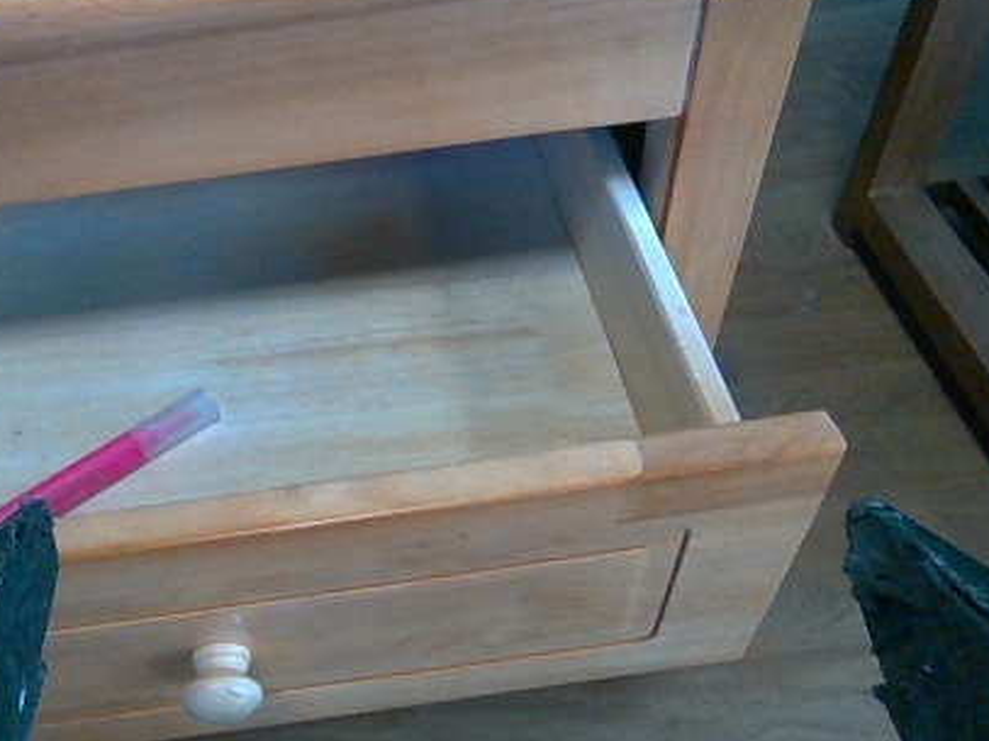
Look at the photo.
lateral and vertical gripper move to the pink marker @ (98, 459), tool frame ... 0.112 m left, 0.180 m down
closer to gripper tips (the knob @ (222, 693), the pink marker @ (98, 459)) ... The knob
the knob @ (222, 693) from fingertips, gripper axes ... 0.048 m left, 0.178 m down, 0.119 m forward
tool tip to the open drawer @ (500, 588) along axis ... 0.139 m
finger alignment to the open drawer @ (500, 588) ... 0.036 m right, 0.154 m down
